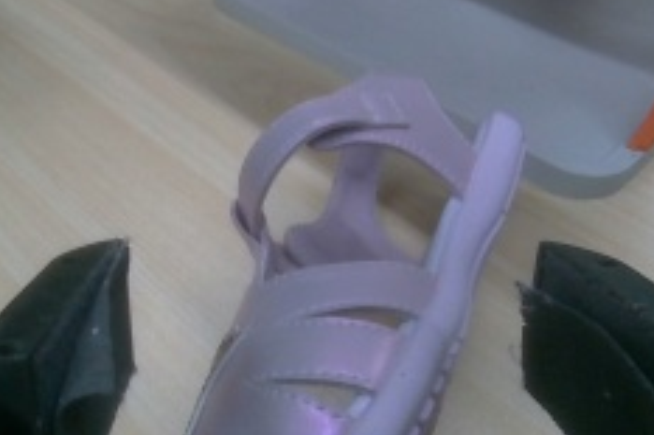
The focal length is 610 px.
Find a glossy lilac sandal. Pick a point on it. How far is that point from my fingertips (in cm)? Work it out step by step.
Where the fingertips would meet: pixel (319, 271), depth ≈ 11.2 cm
Glossy lilac sandal: pixel (310, 425), depth ≈ 10.0 cm
Ahead = object depth - fingertip depth = 10.0 - 11.2 = -1.2 cm
Right of the fingertips ≈ -0.2 cm
Down from the fingertips ≈ 2.5 cm
Total distance = √(ahead² + right² + down²) = √((-1.2)² + (-0.2)² + 2.5²) = 2.8 cm
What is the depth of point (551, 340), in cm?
8.9
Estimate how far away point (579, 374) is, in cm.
8.2
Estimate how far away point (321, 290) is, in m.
0.127
